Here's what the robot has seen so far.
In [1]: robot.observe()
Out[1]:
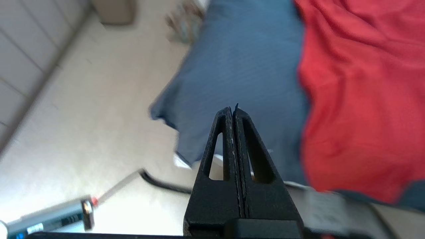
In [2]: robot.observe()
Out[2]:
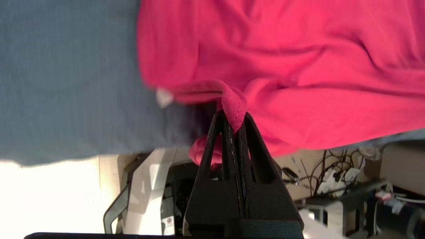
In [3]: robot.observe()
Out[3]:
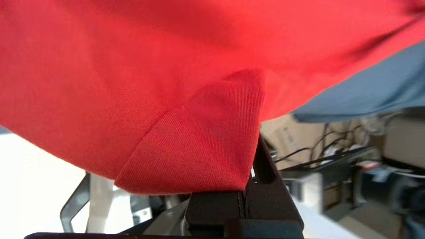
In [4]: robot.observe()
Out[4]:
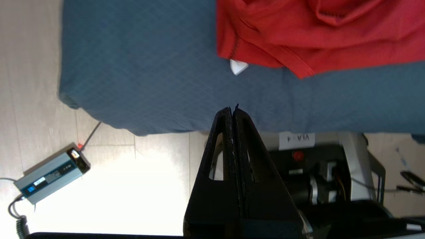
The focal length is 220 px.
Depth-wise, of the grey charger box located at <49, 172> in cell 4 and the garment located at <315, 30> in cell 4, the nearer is the garment.
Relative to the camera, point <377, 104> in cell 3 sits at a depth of 341 millimetres.
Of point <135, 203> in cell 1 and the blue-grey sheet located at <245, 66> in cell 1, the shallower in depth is the blue-grey sheet located at <245, 66> in cell 1.
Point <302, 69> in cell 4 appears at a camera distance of 200 millimetres.
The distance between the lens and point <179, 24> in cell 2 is 177 millimetres.
